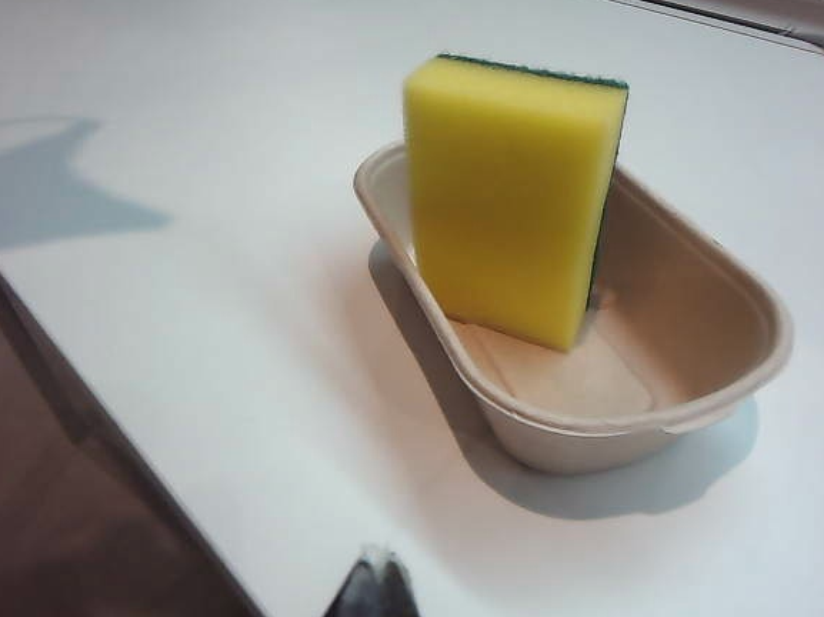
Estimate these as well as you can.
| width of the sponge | 0.070m. |
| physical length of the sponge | 0.102m. |
